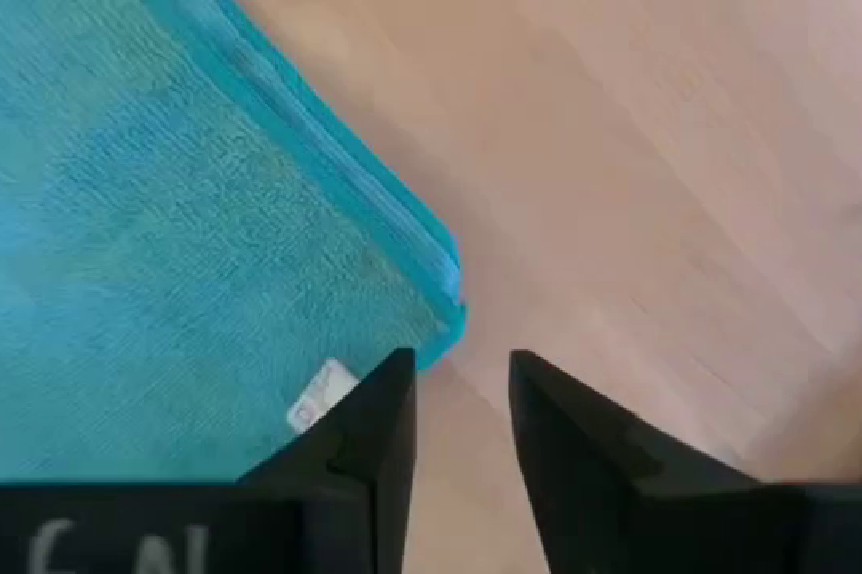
To slip past the light teal microfiber towel at column 177, row 246 without contact, should the gripper travel along the left or right part of the frame?
Answer:
Right
Which way should the light teal microfiber towel at column 177, row 246 slide to reach the nearer side edge of the photo, right or left?
Answer:
Left
